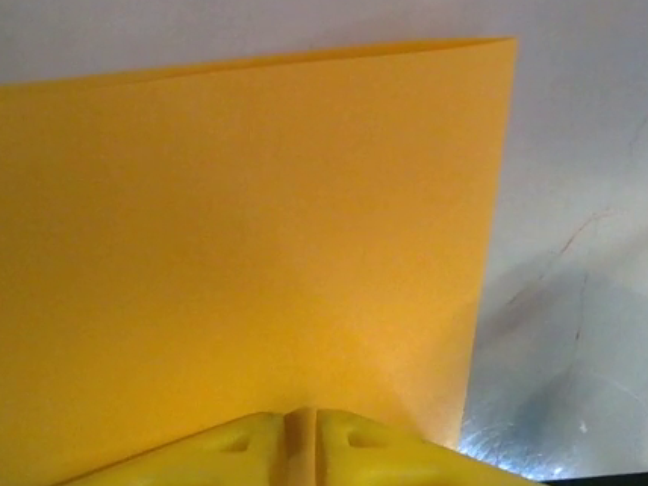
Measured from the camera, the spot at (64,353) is 64 mm away.
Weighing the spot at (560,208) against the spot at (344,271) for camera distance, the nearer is the spot at (344,271).
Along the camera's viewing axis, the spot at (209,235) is 73 mm out.
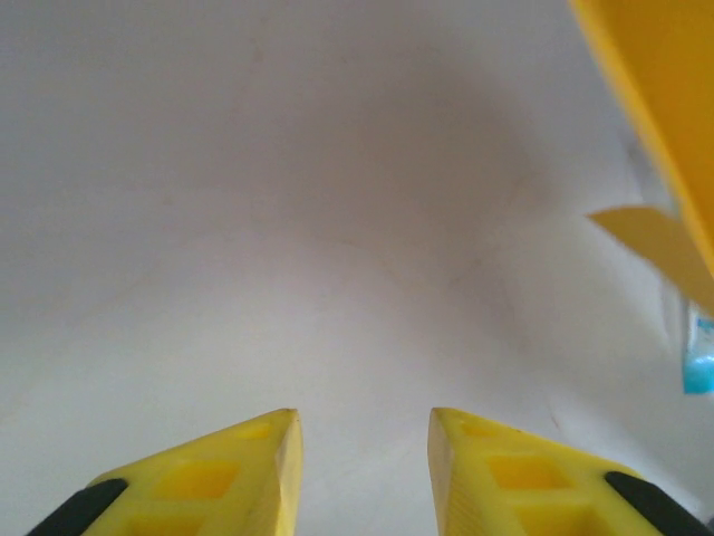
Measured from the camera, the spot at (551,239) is 277 mm away.
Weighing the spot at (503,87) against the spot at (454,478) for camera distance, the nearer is the spot at (454,478).
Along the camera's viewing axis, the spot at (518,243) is 264 mm out.
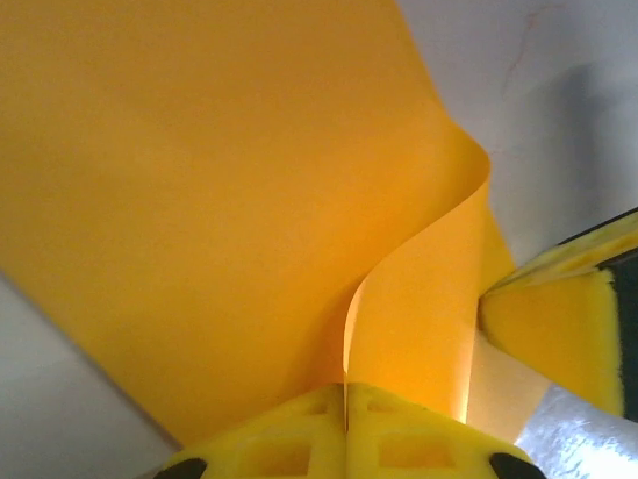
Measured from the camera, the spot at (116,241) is 80 mm away.
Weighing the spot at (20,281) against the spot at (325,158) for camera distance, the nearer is the spot at (20,281).
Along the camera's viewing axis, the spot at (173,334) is 86 mm out.
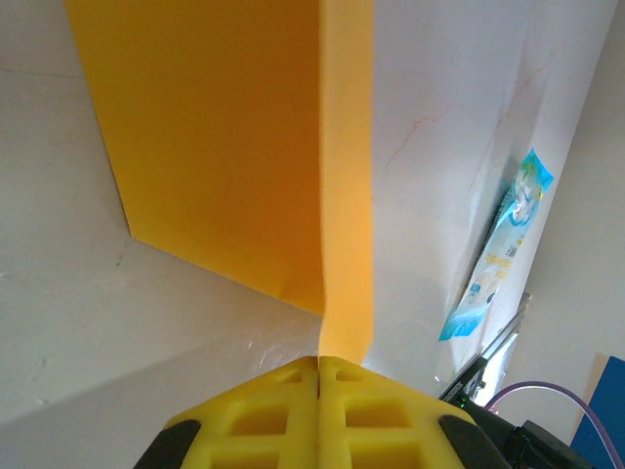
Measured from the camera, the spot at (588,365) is 590 mm away.
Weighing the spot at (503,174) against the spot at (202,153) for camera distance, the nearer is the spot at (202,153).
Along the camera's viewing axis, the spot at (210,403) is 69 mm out.
